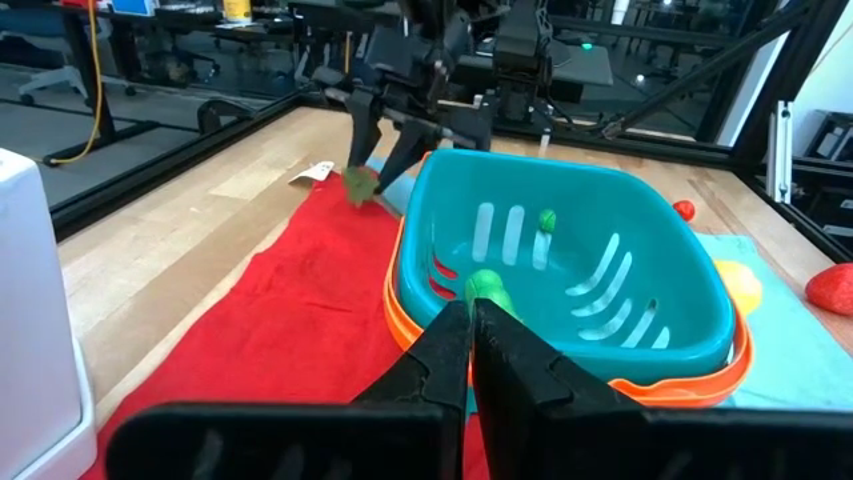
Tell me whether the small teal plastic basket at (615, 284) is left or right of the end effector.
Aligning the TCP with the small teal plastic basket at (615, 284) requires a shift to the right.

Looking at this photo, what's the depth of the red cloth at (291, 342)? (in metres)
The range from the camera to the red cloth at (291, 342) is 0.272 m.

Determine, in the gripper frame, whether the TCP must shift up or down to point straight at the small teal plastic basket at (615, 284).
For pointing at the small teal plastic basket at (615, 284), the required vertical shift in the tool frame is down.

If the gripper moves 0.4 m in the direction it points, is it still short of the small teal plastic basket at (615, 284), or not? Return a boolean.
false

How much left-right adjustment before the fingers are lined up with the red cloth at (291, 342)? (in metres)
The side offset from the fingertips to the red cloth at (291, 342) works out to 0.099 m to the left.

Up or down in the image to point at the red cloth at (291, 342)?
In image space, the end effector points at the red cloth at (291, 342) after moving down.

